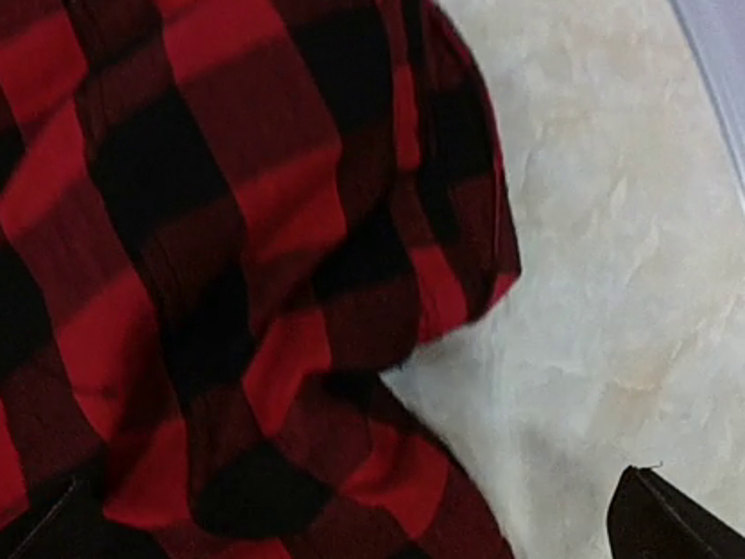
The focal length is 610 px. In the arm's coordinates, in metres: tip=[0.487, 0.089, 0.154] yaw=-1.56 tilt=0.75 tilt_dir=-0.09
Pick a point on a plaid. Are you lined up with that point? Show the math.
Plaid: pixel (135, 180)
Going straight down, the gripper lands at: (327, 460)
Offset right in the image: about -0.060 m
Offset up in the image: about 0.086 m
Image right, in the arm's axes = (cos(yaw), sin(yaw)) = (cos(-1.56), sin(-1.56)) = (0.011, -1.000)
Image up, in the arm's axes = (-sin(yaw), cos(yaw)) = (1.000, 0.011)
Move = offset right * image right + offset up * image up = -0.060 * (0.011, -1.000) + 0.086 * (1.000, 0.011) = (0.085, 0.061) m
Target = tip + move = (0.487, 0.089) + (0.085, 0.061) = (0.572, 0.150) m
Distance to move = sqrt(0.085^2 + 0.061^2) = 0.105 m
Lined up (within 0.02 m)? 0.105 >= 0.02, so no
